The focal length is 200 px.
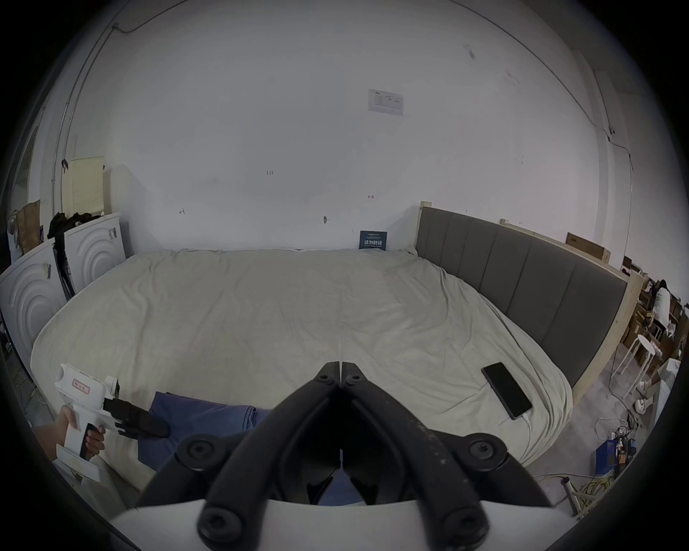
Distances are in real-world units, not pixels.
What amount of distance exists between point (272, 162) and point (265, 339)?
3.313ft

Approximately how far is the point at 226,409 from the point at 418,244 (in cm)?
118.4

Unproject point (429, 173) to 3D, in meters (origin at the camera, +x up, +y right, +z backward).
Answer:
(0.668, 0.553, -1.145)

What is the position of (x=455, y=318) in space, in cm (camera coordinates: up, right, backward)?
(-12.7, 33.7, -55.3)

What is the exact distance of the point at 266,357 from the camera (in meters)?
0.409

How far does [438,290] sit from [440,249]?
30.5cm

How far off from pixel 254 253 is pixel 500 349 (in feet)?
3.833

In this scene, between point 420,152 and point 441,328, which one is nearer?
point 441,328

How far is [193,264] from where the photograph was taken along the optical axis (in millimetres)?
843

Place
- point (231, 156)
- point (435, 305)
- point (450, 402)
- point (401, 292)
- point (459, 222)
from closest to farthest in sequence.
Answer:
point (450, 402) → point (435, 305) → point (401, 292) → point (459, 222) → point (231, 156)

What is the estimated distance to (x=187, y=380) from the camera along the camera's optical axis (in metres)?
0.303

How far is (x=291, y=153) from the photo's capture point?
101.3 centimetres

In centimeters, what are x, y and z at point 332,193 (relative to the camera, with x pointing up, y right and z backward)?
(48.9, -7.2, -113.6)

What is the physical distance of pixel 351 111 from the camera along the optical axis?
3.103 feet

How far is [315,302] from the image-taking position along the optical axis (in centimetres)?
63.2

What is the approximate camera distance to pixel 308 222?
46.68 inches

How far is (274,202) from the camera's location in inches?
43.69

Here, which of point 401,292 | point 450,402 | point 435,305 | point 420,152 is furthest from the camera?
point 420,152

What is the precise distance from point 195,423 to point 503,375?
0.646m

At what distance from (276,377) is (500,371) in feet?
1.686

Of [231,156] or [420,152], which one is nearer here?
[231,156]

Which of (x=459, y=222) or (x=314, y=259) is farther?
(x=314, y=259)

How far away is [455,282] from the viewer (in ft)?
2.391
